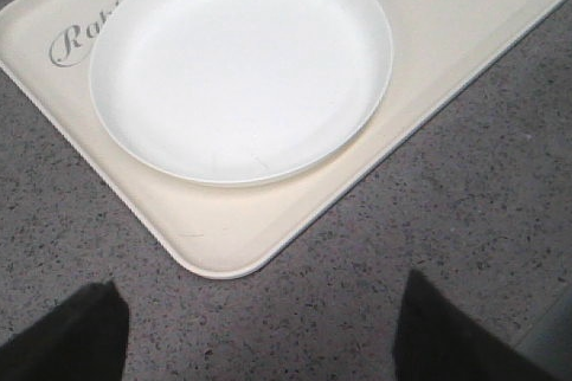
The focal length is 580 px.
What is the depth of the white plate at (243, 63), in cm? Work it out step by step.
Physical size ≈ 18.2 cm
Edge pixels: (91, 66), (391, 66)
Apparent size = 391 - 91 = 300 px
Depth = focal length * physical size / apparent size = 580 * 18.2 / 300 = 35.2 cm
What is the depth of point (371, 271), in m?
0.30
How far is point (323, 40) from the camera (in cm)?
37.2
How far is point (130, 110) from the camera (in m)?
0.36
